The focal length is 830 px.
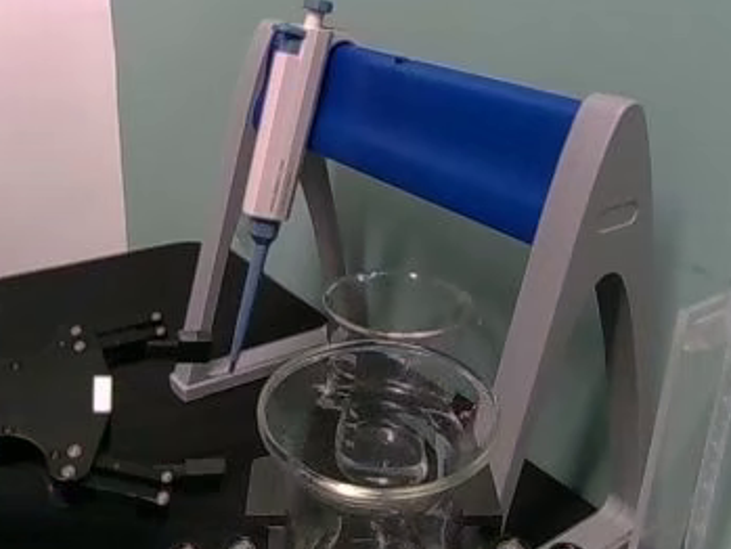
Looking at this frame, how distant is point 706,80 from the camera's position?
40.7 centimetres

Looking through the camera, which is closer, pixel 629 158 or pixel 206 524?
pixel 629 158

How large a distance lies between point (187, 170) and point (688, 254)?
634 millimetres

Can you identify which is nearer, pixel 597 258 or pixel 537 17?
pixel 597 258

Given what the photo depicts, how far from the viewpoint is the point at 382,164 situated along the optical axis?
46.0 centimetres

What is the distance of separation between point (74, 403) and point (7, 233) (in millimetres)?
781

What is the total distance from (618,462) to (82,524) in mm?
312

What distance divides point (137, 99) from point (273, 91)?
23.18 inches

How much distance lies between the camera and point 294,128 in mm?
495

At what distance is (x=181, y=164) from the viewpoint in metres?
0.954

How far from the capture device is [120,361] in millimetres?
418

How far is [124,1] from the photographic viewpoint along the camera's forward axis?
3.235ft

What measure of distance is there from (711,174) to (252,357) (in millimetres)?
369

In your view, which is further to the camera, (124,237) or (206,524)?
(124,237)

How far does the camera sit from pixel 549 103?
1.238 feet

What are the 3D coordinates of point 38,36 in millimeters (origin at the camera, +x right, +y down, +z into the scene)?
(-406, -295, 989)

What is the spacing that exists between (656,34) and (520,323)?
0.172m

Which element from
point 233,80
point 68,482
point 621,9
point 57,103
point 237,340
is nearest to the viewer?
point 68,482

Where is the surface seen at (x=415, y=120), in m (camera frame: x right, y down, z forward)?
(0.027, -0.083, 0.441)

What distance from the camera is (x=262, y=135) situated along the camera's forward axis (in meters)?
0.501

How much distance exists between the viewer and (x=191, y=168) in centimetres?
92.8

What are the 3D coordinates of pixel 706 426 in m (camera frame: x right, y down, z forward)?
(0.159, 0.070, 0.394)

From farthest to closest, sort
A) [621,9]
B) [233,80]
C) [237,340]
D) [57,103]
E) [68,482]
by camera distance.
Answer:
[57,103] > [233,80] > [237,340] > [621,9] > [68,482]
